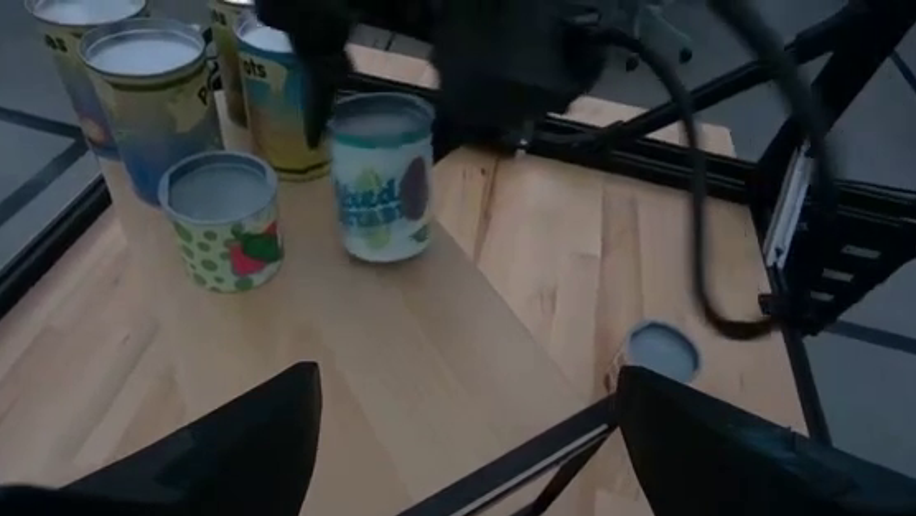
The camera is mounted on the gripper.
Which side, right or left, should the arm veer to deliberately nudge the tall can at (140, 51)?

left

Asked which side of the white-topped can at (383, 121) the tall can at (140, 51) is on, which answer would be a lie, right or left?

right

To get the grey-topped can at (218, 192) centred in the shot as soon as possible, should the camera turn right or left?

left

